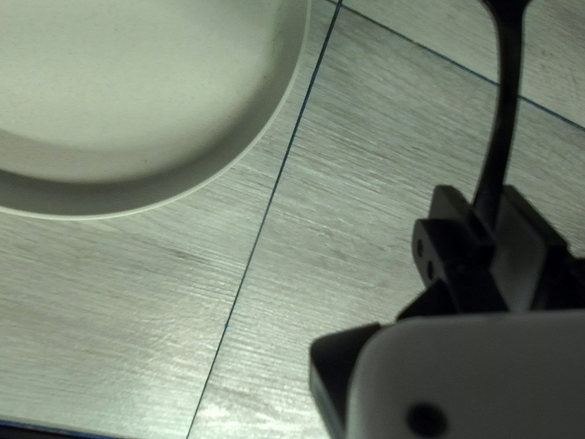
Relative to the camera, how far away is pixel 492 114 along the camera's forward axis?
31.4 centimetres

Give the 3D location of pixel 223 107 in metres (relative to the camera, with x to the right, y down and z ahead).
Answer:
(-0.042, -0.068, 0.263)

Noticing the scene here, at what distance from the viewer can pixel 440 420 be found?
2.65 inches

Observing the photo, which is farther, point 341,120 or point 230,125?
point 341,120

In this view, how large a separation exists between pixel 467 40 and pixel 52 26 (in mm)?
260

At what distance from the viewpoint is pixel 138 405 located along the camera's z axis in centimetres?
28.2

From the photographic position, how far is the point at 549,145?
33.1 cm

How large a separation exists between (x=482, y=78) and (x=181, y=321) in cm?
26.6

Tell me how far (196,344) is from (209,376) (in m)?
0.02

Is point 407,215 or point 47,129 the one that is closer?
point 47,129

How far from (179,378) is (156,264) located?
0.08m

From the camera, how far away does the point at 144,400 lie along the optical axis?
282mm

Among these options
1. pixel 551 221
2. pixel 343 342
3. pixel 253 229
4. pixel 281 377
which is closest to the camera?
pixel 343 342

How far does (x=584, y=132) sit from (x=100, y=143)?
350 mm

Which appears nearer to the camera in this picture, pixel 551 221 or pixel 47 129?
pixel 47 129

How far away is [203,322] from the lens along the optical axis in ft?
0.93

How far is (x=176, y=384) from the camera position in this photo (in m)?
0.29

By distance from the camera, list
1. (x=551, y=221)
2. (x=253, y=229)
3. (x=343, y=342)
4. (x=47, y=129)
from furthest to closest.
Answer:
(x=551, y=221), (x=253, y=229), (x=47, y=129), (x=343, y=342)

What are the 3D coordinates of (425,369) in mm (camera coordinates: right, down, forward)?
(22, 25, 74)

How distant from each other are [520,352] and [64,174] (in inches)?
9.65

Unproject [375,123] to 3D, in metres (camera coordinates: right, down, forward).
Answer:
(0.056, -0.064, 0.293)

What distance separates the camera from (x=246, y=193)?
0.915ft

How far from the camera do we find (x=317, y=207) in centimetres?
29.2
